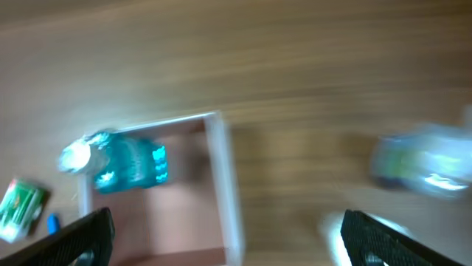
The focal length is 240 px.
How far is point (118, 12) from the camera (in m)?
0.462
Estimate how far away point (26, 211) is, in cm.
39.6
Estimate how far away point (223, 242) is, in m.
0.366
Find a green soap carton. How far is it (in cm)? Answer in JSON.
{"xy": [20, 205], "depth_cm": 39.3}
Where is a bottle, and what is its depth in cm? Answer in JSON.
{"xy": [123, 159], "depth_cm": 27.8}
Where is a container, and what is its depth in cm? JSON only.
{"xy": [178, 217], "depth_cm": 38.1}
